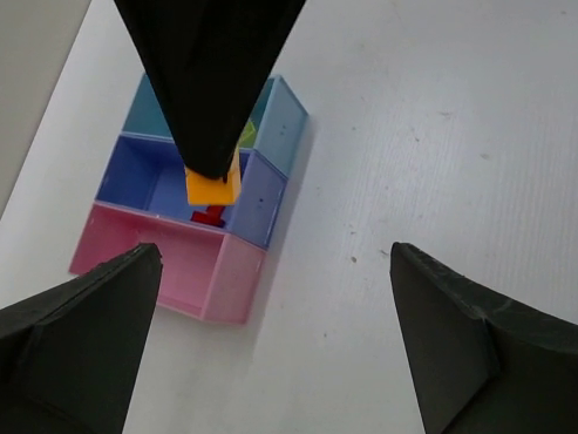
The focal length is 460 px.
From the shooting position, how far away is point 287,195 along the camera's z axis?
456mm

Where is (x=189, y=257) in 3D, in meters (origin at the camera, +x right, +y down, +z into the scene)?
(-0.103, 0.042, 0.476)

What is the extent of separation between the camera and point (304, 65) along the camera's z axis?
0.49 metres

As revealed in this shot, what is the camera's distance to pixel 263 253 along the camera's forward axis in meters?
0.44

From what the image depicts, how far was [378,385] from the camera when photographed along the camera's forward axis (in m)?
0.38

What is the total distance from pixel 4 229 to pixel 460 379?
66.4 cm

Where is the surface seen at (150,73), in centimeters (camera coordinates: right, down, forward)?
(-4.1, -4.3, 13.5)

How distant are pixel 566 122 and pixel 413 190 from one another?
0.14 metres

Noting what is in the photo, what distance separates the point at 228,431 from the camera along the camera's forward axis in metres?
0.41

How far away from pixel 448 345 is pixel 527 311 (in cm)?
1.7

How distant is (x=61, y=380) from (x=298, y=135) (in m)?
0.40

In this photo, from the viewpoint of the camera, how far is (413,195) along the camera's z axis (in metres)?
0.41

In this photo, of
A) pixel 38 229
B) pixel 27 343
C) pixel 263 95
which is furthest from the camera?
pixel 38 229

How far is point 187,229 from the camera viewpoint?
1.425ft

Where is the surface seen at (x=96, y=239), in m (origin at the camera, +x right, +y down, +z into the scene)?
(-0.194, 0.023, 0.463)

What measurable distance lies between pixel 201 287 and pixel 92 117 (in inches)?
11.88

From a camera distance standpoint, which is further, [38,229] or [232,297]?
[38,229]

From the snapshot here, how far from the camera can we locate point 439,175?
1.323 ft

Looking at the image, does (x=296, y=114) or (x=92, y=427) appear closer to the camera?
(x=92, y=427)

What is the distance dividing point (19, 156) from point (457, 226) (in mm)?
582

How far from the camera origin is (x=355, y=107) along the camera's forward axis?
0.45m

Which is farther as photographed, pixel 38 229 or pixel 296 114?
pixel 38 229

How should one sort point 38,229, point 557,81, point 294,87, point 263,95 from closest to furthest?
1. point 557,81
2. point 263,95
3. point 294,87
4. point 38,229
